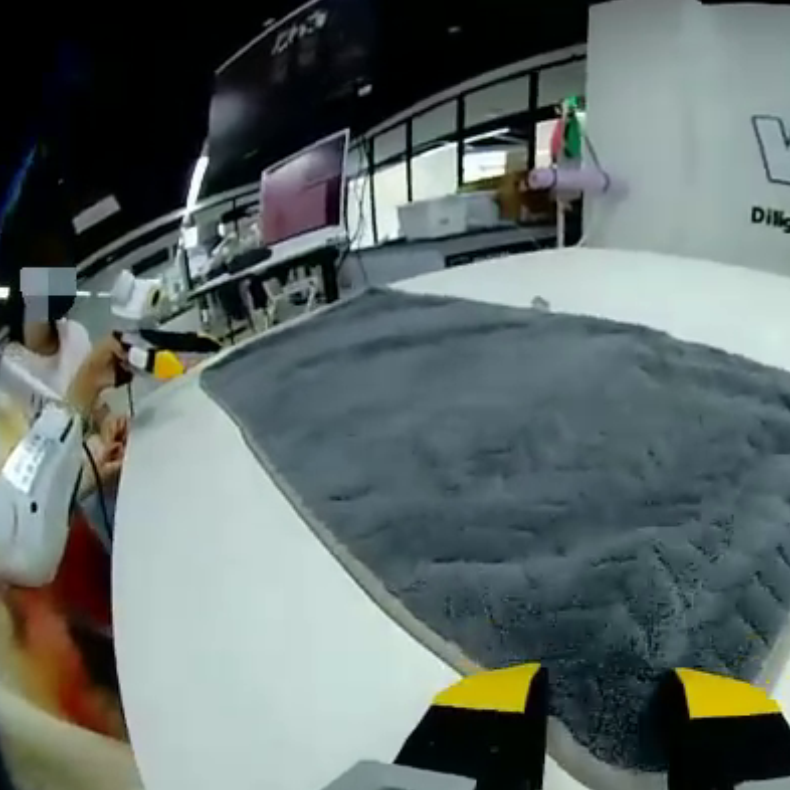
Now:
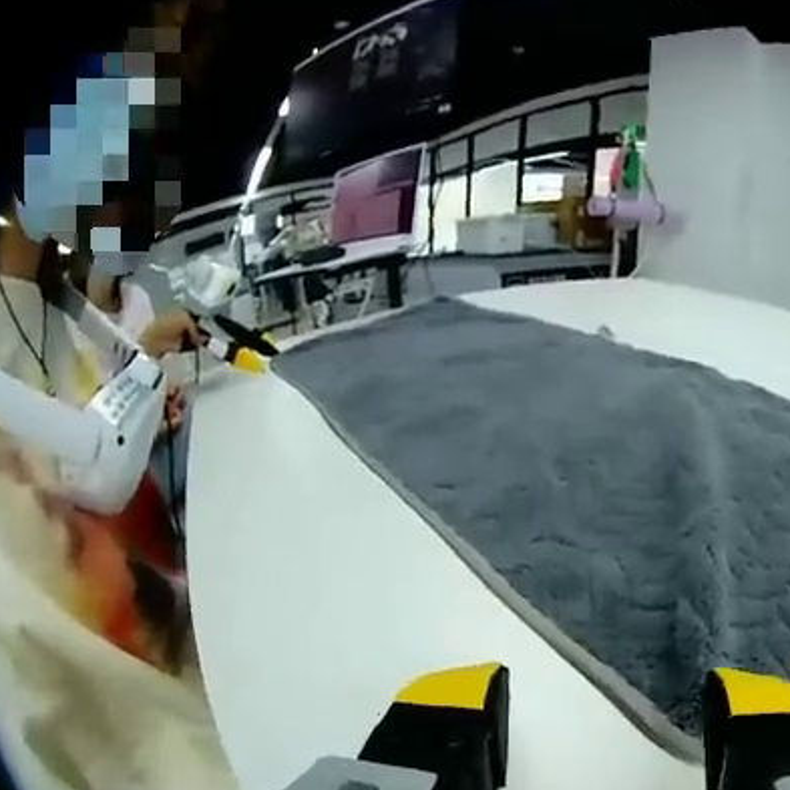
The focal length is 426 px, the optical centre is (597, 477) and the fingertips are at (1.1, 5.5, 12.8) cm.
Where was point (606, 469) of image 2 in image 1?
[540, 460]
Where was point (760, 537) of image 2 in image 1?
[729, 517]
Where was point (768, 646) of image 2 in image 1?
[719, 649]
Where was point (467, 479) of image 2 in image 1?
[393, 485]
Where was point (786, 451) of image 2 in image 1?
[757, 414]
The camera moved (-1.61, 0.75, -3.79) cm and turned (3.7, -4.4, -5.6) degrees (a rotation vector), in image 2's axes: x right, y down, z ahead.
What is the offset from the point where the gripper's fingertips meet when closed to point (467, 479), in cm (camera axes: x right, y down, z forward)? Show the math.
Match in image 1: (393, 485)
Lens distortion: too large to triangulate
Depth by eye ≈ 24.6 cm
Right of the camera ≈ -7.7 cm
Down from the camera ≈ 0.1 cm
Offset = (right, down, depth) − fingertips = (-7.7, 0.1, 24.6) − (1.1, 5.5, 12.8) = (-8.8, -5.4, 11.8) cm
Would the fingertips close on that exact spot? no
